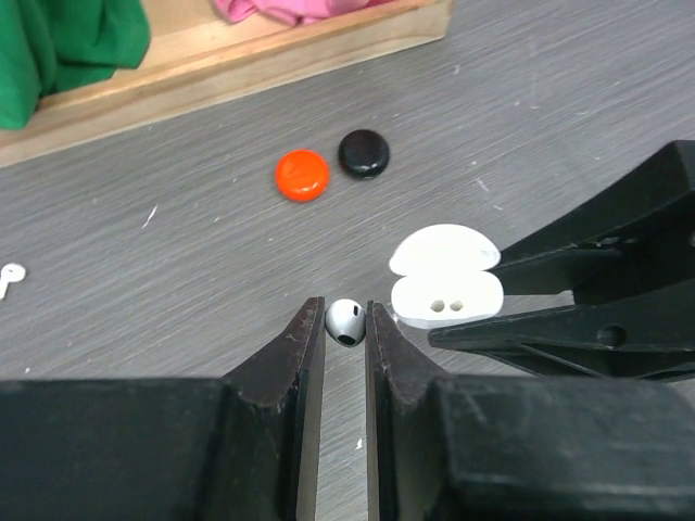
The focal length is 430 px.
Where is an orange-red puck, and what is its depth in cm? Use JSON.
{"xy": [302, 173], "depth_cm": 38.2}
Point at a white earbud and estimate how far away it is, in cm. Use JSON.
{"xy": [345, 320], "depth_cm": 13.7}
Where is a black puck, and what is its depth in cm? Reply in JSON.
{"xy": [363, 151], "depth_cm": 39.3}
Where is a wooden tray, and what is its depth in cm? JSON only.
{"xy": [203, 62], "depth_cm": 37.9}
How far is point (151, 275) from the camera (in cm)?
37.0
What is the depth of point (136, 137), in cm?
41.1
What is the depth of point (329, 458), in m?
0.33
